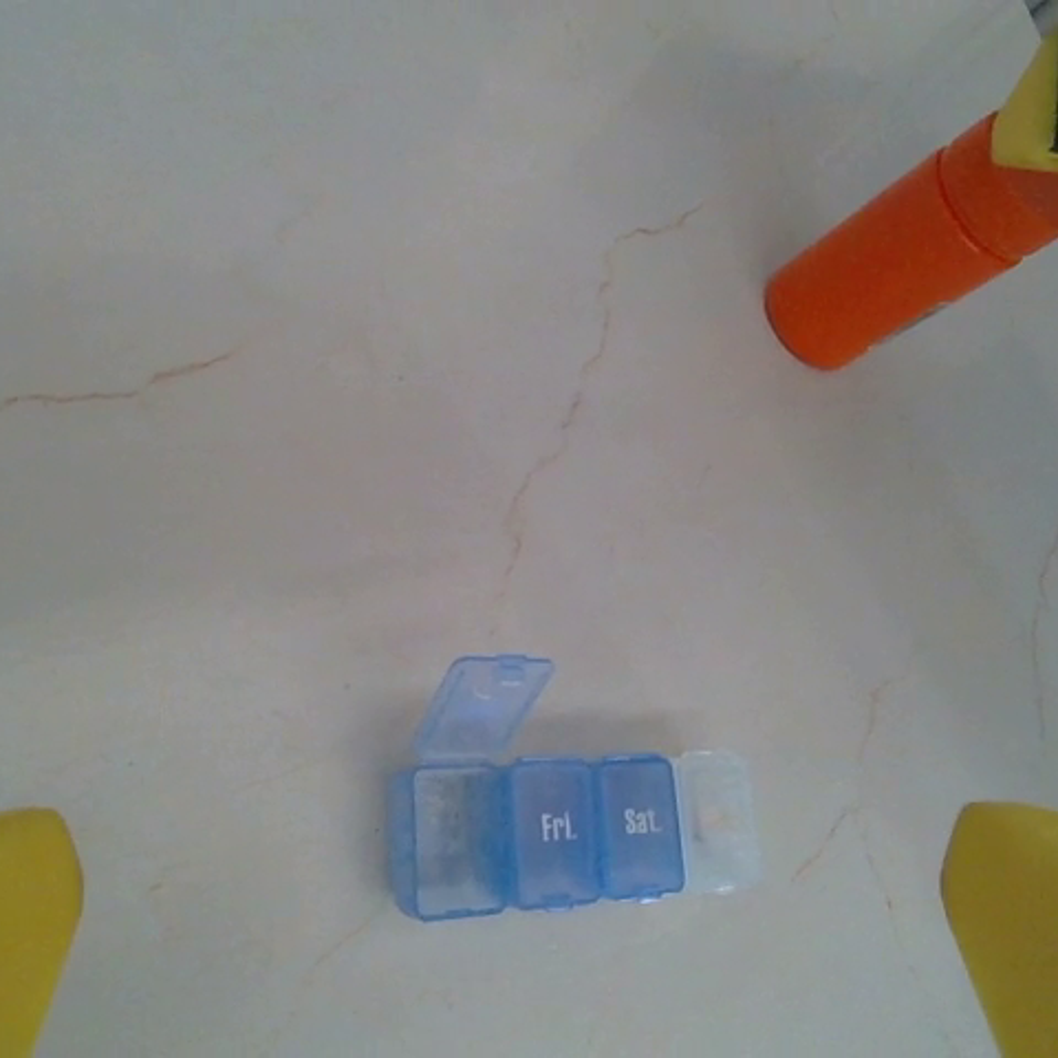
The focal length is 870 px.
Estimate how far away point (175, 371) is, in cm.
25.2
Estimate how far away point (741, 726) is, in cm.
30.5
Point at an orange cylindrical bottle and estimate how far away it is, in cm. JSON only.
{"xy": [962, 219], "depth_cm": 30.4}
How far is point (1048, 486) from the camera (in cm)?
44.4
